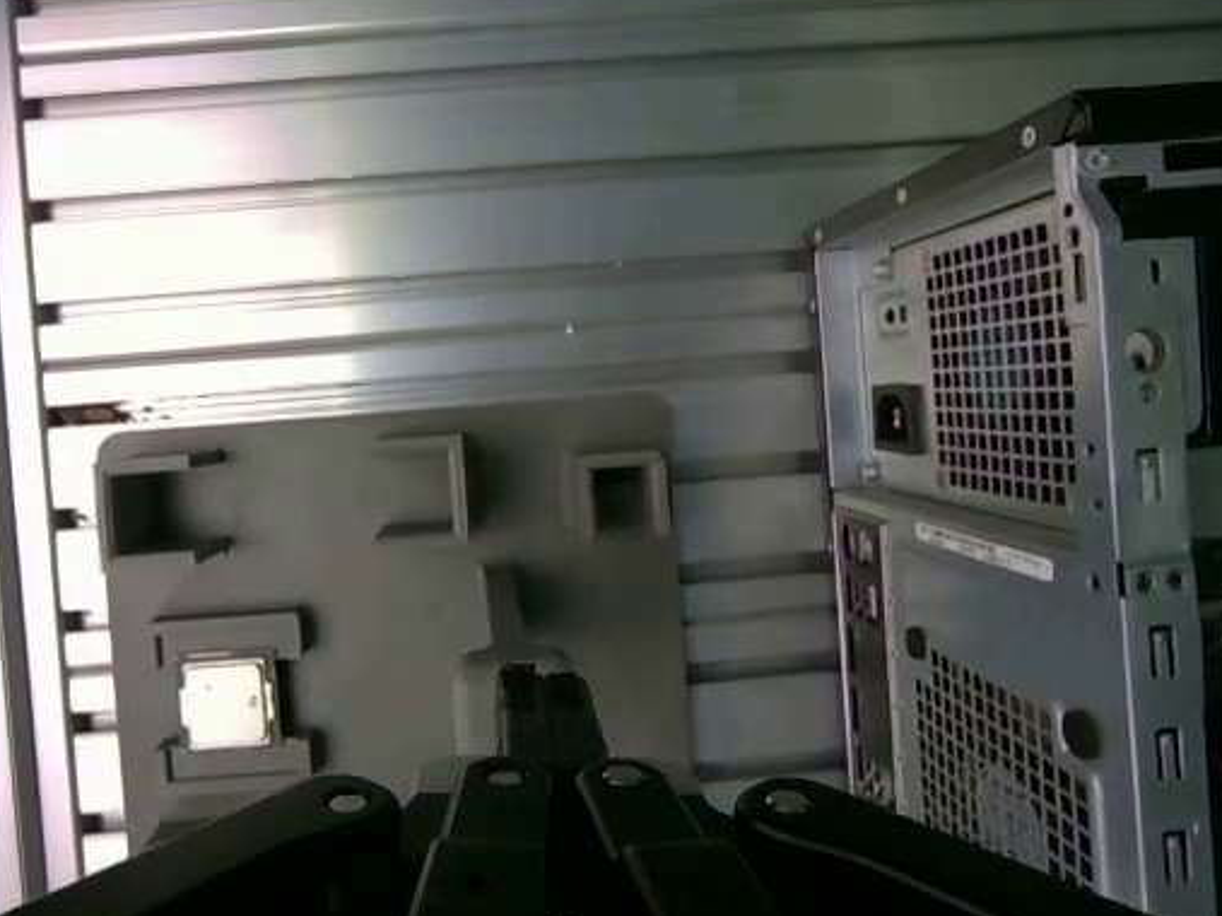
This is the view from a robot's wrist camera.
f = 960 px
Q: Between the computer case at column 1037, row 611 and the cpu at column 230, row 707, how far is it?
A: 26.8 centimetres.
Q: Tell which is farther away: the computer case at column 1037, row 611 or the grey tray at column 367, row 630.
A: The grey tray.
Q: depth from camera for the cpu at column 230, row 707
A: 35.2 centimetres.
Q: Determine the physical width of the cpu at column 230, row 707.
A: 3.6 centimetres.
